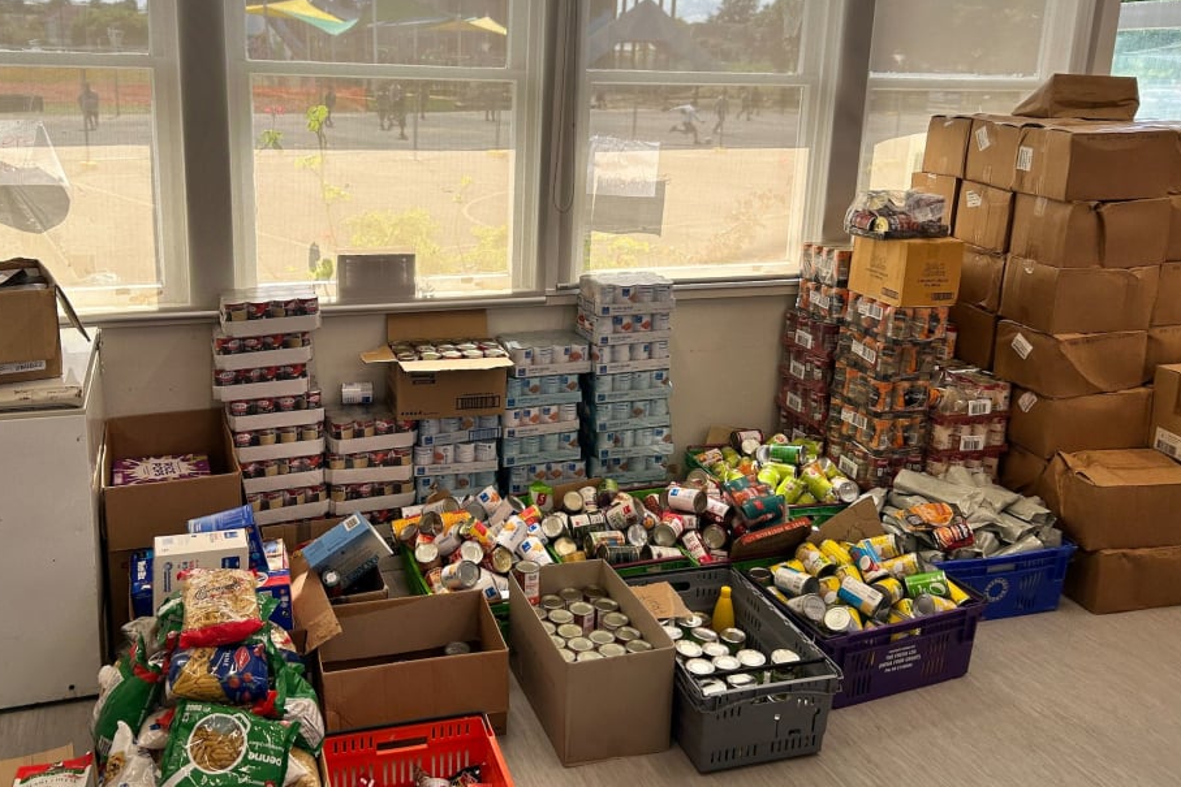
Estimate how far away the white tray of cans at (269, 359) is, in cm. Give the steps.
Edges: (213, 363), (313, 354)
True size ≈ 34.7 cm
Size in pixels = √((313 - 213)² + (363 - 354)²) = 100 px
Focal length ≈ 1020 px
Depth = focal length × true size / size in pixels = 1020 × 34.7 / 100 = 353.9 cm
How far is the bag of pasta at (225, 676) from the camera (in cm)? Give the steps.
Edges: (166, 686), (271, 671)
True size ≈ 23.1 cm
Size in pixels = √((271 - 166)² + (686 - 671)²) = 106 px
Depth = focal length × true size / size in pixels = 1020 × 23.1 / 106 = 222.3 cm
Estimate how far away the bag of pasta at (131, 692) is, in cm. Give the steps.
Edges: (138, 639), (103, 759)
True size ≈ 28.5 cm
Size in pixels = √((138 - 103)² + (759 - 639)²) = 125 px
Depth = focal length × true size / size in pixels = 1020 × 28.5 / 125 = 232.6 cm
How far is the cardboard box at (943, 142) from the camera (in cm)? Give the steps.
Edges: (951, 115), (941, 175)
True size ≈ 25.4 cm
Size in pixels = √((951 - 941)² + (175 - 115)²) = 61 px
Depth = focal length × true size / size in pixels = 1020 × 25.4 / 61 = 424.7 cm
